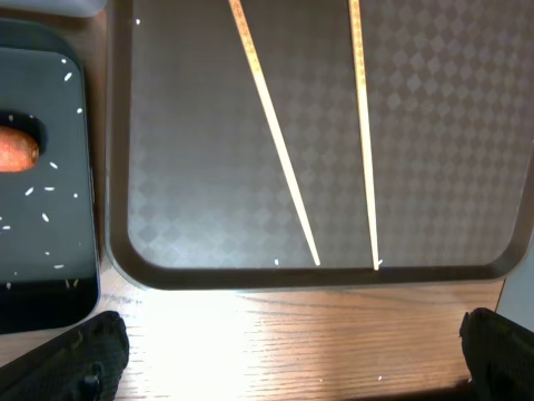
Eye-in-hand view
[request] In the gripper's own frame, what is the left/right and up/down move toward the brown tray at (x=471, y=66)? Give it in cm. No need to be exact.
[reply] 16 centimeters to the right, 4 centimeters up
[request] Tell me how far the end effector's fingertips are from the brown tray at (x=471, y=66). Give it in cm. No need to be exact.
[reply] 33 centimeters
